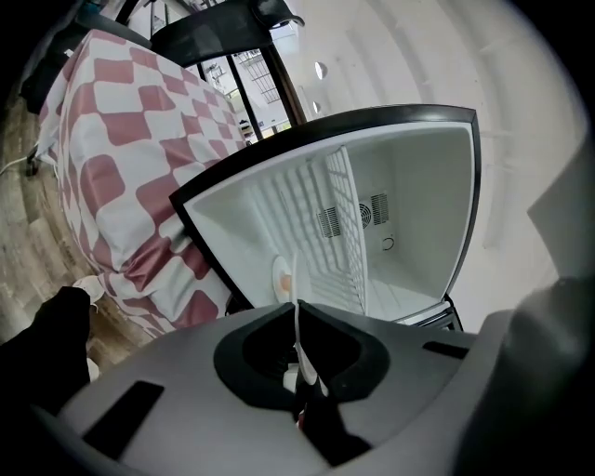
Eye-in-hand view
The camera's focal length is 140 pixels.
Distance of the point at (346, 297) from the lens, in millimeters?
356 millimeters
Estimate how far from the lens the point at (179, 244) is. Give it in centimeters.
17.9 centimeters
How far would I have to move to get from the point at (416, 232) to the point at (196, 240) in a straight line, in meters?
0.463 meters
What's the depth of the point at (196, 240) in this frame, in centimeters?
18.7 centimeters
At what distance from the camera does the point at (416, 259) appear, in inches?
12.2 inches
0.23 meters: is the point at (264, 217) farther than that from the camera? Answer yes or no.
Yes
